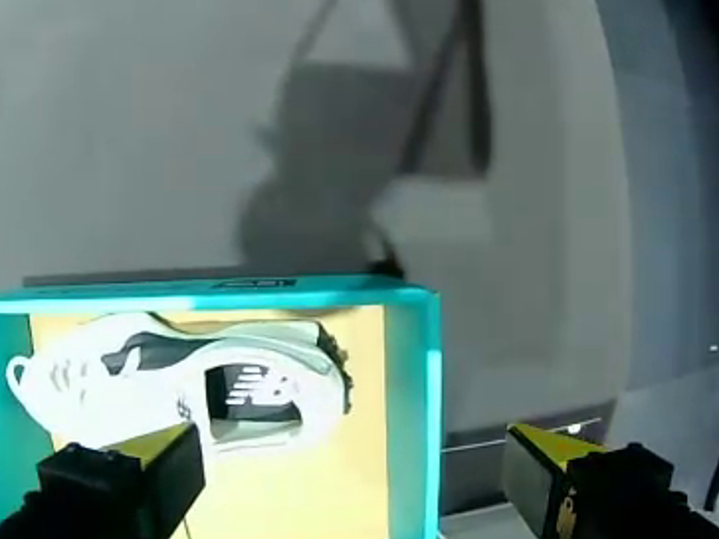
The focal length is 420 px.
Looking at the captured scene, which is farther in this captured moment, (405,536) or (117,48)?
(117,48)

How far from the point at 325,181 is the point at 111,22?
0.29 meters

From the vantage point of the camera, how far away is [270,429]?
0.29 metres

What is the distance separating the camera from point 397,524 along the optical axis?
331 mm

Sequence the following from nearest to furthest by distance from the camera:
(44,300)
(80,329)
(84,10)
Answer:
(44,300) → (80,329) → (84,10)

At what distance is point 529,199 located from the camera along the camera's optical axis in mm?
383

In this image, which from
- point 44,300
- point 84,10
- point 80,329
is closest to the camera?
point 44,300

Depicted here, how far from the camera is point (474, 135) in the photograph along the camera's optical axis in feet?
1.23

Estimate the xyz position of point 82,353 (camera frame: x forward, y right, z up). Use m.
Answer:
(0.276, -0.220, -0.065)

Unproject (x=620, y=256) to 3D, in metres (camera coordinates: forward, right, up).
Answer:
(0.400, 0.289, 0.016)

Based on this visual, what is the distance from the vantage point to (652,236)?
0.41 m

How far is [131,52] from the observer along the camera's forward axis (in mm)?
331

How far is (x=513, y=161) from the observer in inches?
14.93

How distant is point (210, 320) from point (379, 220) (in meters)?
0.17

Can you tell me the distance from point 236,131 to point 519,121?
27.1 centimetres

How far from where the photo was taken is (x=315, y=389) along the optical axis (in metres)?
0.26

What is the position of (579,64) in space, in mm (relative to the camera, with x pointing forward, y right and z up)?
(385, 245, 233)

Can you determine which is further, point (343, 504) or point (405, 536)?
point (343, 504)

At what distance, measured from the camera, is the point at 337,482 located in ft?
1.20

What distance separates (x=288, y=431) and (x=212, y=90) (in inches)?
11.70

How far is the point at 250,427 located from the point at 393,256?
187 mm

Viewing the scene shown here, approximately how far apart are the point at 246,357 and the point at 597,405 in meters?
0.38

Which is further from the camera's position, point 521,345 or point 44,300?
point 521,345
